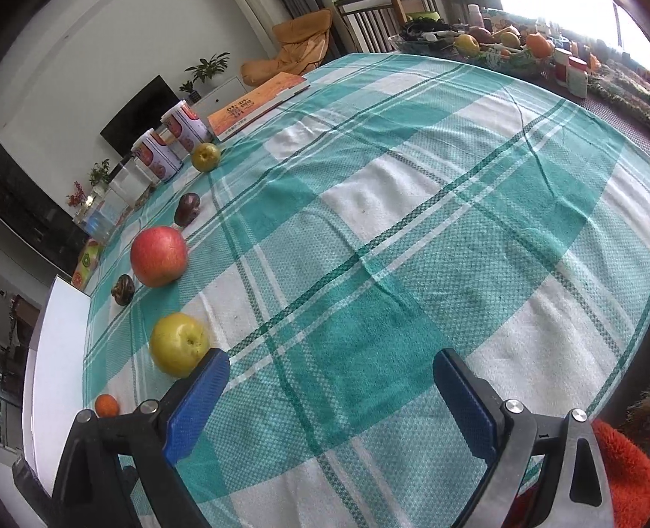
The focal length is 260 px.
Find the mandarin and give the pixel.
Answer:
[107, 405]

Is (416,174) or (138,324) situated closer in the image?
(416,174)

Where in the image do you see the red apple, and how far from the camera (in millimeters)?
(158,255), 219 millimeters

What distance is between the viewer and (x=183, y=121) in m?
0.412

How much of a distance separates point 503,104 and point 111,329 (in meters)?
0.583

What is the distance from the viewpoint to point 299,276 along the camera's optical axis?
0.189 meters

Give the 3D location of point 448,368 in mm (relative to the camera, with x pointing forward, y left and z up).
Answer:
(91, -49, -41)

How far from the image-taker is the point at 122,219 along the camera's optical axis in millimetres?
491

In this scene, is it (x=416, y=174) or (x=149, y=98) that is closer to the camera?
(x=416, y=174)

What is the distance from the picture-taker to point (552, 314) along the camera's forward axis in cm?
10.3

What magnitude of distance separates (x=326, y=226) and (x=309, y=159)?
10.4 centimetres

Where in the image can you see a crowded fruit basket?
(497, 46)

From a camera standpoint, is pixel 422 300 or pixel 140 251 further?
pixel 140 251

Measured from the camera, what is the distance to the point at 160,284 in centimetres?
23.8

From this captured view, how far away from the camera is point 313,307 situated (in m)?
0.170

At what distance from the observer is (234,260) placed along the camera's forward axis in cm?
23.0

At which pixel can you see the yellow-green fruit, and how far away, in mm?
[178,344], 156 mm

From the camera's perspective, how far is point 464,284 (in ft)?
0.449

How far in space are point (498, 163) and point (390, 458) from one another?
221 millimetres

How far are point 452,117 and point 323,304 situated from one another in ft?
0.757

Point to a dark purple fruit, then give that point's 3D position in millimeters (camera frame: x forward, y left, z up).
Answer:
(187,209), at (289, 169, 69)

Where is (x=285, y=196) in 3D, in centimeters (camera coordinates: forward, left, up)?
(24.8, 3.8, 6.6)
